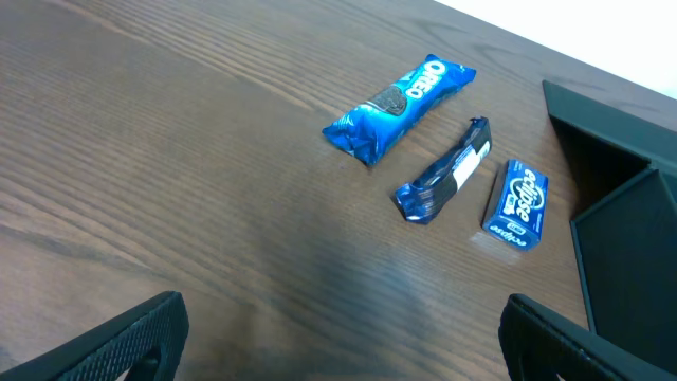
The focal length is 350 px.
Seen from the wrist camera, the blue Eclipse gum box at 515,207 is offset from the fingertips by 13.7 centimetres to the right.
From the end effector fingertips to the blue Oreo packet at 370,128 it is 18.4 centimetres.
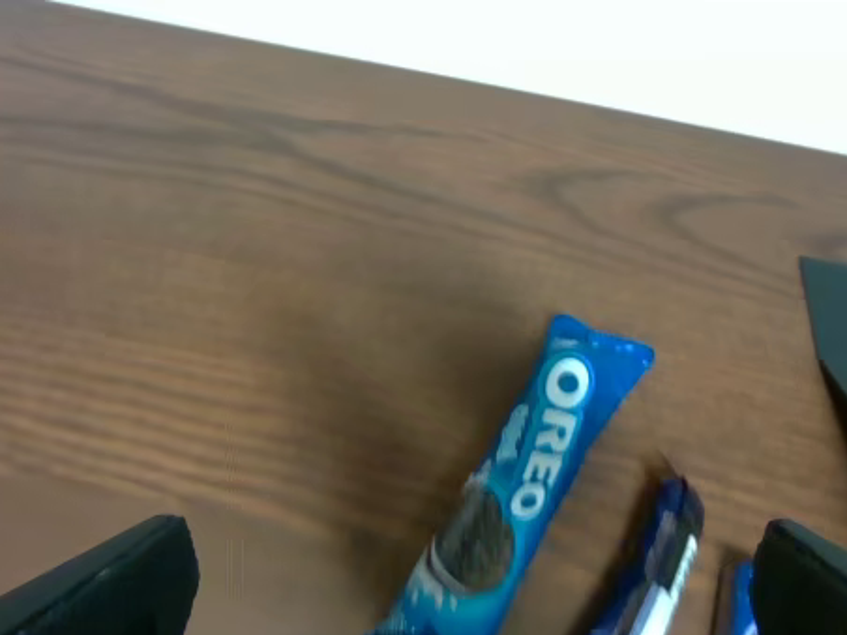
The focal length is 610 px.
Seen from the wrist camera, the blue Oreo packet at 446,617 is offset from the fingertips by 0.8 centimetres to the left.
